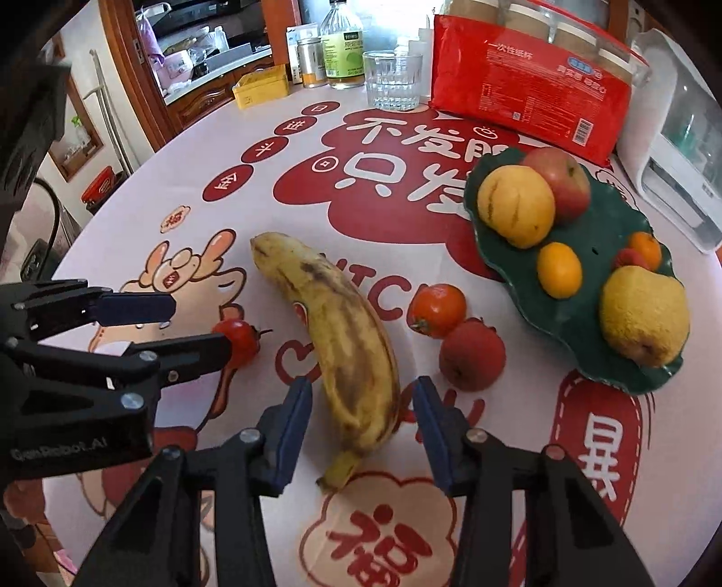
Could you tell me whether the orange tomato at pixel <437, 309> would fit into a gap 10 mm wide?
no
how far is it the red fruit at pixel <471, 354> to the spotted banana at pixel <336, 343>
~60 mm
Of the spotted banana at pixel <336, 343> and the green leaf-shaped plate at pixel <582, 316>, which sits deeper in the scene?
I think the green leaf-shaped plate.
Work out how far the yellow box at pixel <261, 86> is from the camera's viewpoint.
Estimated at 351 mm.
